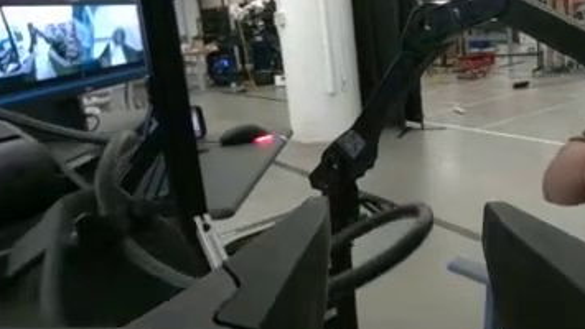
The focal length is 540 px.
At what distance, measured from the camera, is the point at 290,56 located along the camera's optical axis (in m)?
3.73

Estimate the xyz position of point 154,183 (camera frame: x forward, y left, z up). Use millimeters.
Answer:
(754, 184, -24)

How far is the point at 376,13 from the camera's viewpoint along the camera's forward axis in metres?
3.64

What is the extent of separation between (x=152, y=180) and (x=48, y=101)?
36.9cm

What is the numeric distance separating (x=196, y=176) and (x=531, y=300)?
63.9 cm

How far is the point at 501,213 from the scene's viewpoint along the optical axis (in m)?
0.10

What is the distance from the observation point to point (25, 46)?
0.92 metres

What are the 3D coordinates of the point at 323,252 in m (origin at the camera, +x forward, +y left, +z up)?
(0.096, -0.006, -0.016)

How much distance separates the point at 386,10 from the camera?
358.1 cm

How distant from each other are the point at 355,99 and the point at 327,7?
698 mm

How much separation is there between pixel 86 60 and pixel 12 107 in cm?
17.7

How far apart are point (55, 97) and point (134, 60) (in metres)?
0.22

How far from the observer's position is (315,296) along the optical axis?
0.301ft

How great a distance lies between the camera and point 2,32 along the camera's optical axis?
34.53 inches

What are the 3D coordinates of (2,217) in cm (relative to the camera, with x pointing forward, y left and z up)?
(31.1, 15.5, -2.8)

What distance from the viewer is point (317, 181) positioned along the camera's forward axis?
2.722 feet

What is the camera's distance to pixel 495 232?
0.317 feet
